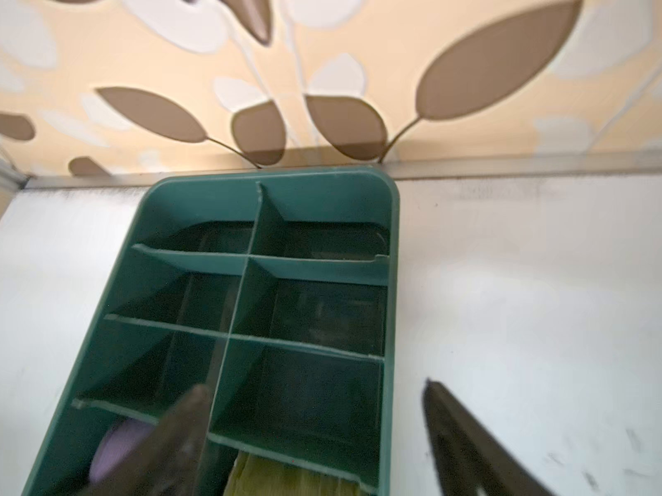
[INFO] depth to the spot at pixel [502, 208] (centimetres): 26.9
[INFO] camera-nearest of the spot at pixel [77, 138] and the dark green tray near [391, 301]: dark green tray near [391, 301]
